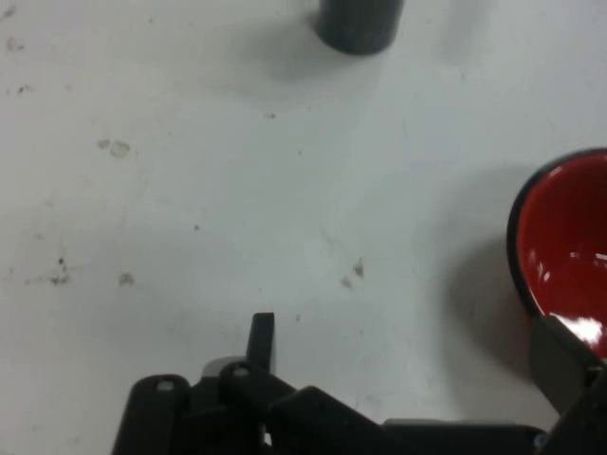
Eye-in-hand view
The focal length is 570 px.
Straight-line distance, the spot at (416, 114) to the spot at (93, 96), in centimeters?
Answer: 22.5 centimeters.
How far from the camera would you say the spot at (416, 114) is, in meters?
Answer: 0.413 meters.
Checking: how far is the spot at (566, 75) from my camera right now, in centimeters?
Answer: 45.0 centimeters.
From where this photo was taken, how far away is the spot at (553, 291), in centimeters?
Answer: 33.9 centimeters.
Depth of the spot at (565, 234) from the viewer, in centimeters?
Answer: 34.2 centimeters.
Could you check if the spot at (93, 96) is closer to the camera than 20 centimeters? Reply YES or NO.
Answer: NO.
